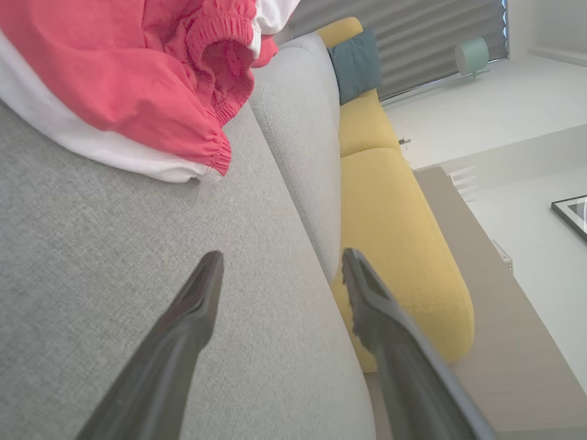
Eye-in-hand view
<question>Find the distance between the surface at x=563, y=98 and the camera. A rough figure will do.</question>
<answer>209 cm</answer>
<question>nearer the camera? the surface at x=242, y=94 or the surface at x=317, y=408</question>
<answer>the surface at x=242, y=94</answer>
<question>I'd like the distance from the camera to the surface at x=388, y=142. A rough figure will do.</question>
<answer>174 cm</answer>
<question>At what distance from the camera does the surface at x=56, y=283 appear? A rough figure will do.</question>
<answer>12 cm</answer>
<question>Identify the one closer to the camera: the surface at x=401, y=289 or the surface at x=145, y=39.</question>
<answer>the surface at x=145, y=39</answer>
<question>Please compute the straight-line distance between the surface at x=56, y=283 and the surface at x=145, y=39. A rough figure will do.</question>
<answer>16 cm</answer>
<question>Between the surface at x=401, y=289 and the surface at x=317, y=408, how far is it? A rough figure will do.</question>
<answer>54 cm</answer>
